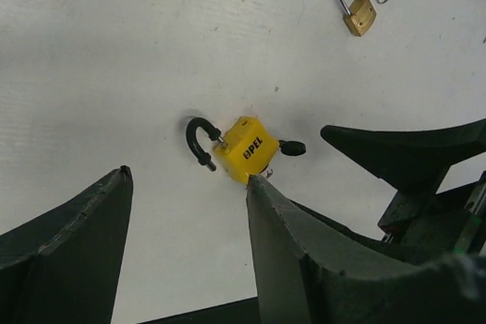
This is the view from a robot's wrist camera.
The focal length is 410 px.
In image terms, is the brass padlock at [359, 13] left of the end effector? No
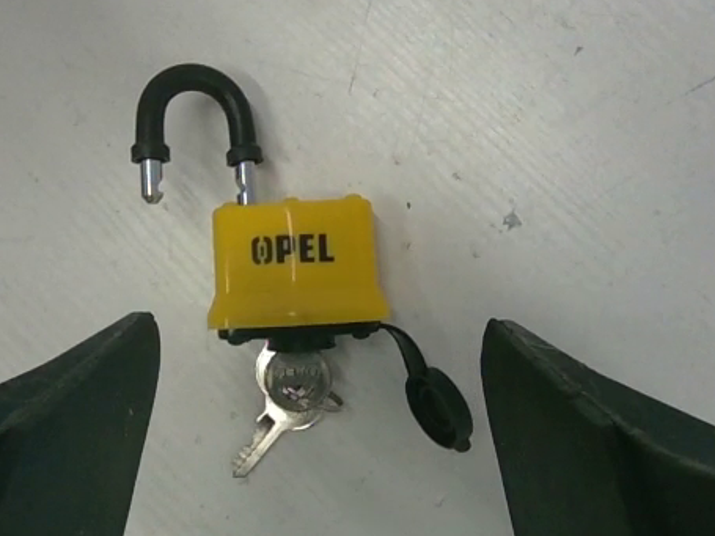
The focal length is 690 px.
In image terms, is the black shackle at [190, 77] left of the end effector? Yes
